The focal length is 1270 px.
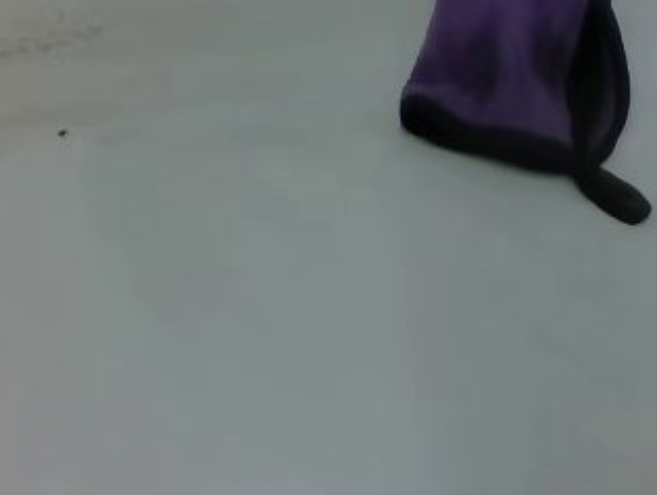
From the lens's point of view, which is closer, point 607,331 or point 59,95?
point 607,331

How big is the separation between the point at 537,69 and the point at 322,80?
0.342ft

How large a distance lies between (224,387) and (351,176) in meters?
0.119

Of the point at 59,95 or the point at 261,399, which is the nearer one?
the point at 261,399

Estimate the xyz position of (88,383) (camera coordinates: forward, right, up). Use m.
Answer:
(0.534, -0.100, -0.057)

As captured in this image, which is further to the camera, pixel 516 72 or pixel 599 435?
pixel 516 72

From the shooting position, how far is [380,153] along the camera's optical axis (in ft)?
1.938

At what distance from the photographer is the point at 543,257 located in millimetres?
556

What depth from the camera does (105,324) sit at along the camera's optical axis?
0.548m

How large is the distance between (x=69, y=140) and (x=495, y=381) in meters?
0.232

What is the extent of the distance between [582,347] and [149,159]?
0.217 meters

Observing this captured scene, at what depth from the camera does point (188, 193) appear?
1.914 ft

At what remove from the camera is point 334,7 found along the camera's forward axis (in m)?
0.641

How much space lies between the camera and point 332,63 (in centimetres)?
62.1

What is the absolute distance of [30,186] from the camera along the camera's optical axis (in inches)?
23.22

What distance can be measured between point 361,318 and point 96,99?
6.97 inches

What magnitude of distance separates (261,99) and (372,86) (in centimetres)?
5.4

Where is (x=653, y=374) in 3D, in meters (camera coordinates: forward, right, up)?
(0.523, 0.135, -0.053)

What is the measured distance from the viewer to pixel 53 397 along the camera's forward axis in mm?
531

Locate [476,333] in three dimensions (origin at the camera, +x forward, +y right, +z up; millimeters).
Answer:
(538, 63, -36)

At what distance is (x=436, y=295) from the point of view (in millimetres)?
548
